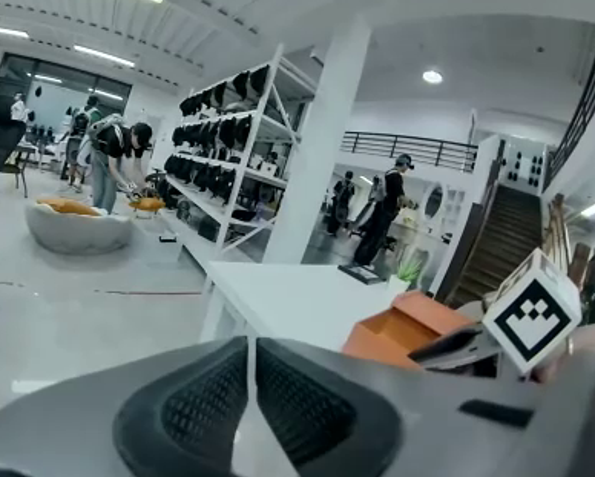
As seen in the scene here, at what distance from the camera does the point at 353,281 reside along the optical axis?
0.69m

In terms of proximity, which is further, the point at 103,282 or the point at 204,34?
the point at 204,34

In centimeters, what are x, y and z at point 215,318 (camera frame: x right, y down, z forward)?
(-17.5, 17.9, 47.5)

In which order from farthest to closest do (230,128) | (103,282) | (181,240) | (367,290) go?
(181,240), (230,128), (103,282), (367,290)

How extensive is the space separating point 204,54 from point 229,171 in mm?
3502

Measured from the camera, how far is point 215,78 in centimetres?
409.2

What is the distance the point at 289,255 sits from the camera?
6.558ft

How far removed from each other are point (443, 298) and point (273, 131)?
2.95 metres

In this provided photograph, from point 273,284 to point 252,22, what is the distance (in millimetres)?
3477

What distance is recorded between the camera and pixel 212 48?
3085mm

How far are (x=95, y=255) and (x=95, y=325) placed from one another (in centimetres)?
89.5

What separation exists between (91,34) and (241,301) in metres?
5.49

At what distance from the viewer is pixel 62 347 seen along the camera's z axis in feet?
2.32

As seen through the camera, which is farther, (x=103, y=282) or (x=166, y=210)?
(x=166, y=210)

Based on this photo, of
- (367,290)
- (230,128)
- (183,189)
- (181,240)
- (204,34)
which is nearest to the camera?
(367,290)

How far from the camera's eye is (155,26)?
243.8 centimetres

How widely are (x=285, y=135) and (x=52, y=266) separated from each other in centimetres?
221.6

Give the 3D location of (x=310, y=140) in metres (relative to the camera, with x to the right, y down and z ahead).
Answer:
(0.127, -0.816, 1.854)

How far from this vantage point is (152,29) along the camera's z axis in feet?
8.27

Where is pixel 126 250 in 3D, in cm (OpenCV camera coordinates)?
(-160.1, 13.9, 181.9)

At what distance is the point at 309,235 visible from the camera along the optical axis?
2057mm

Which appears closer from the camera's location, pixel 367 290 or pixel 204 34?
pixel 367 290

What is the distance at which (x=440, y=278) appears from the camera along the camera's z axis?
2.90 m
